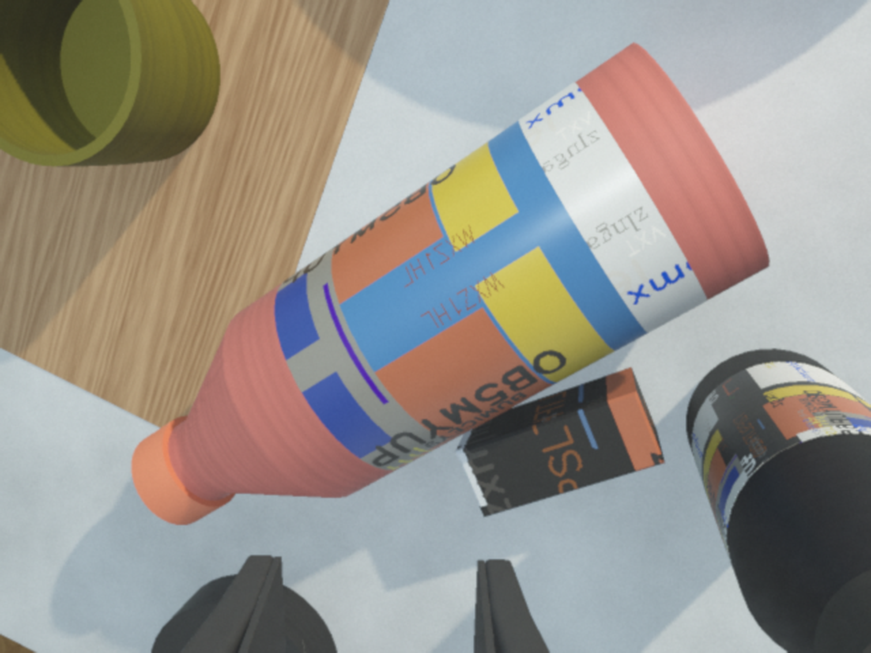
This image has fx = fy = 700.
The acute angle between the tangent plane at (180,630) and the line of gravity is 90 deg.
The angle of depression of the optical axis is 72 deg.
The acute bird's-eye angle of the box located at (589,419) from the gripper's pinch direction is 25 deg.
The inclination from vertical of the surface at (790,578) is 23 deg.
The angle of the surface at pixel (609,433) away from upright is 90 deg.
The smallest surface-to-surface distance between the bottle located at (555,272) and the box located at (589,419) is 0.6 cm.
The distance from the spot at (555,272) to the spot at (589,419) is 5.8 cm.
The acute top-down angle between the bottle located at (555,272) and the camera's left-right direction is 33 deg.
